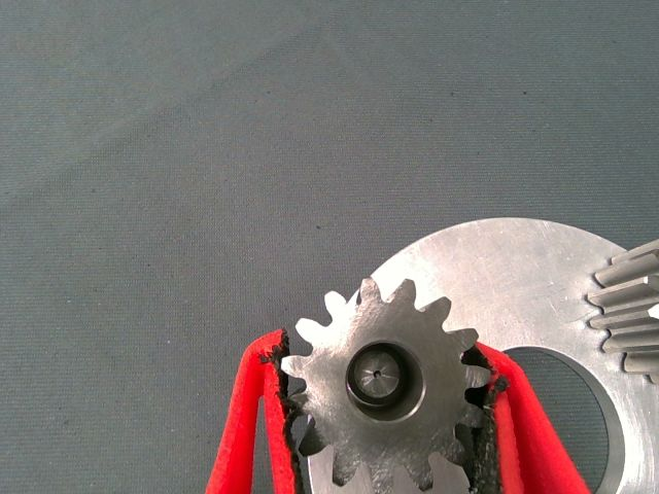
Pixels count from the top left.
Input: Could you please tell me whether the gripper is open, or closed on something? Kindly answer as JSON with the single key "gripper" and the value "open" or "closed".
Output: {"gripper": "closed"}
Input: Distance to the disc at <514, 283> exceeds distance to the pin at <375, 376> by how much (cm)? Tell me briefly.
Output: The difference in camera distance, the disc at <514, 283> minus the pin at <375, 376>, is 4.3 cm.
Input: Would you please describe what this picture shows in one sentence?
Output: A gripper with red fingers holds a metal gear over a flat, round metal piece on a dark grey surface, with another toothed metal part at the right edge.
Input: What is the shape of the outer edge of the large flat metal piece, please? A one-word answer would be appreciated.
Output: Round
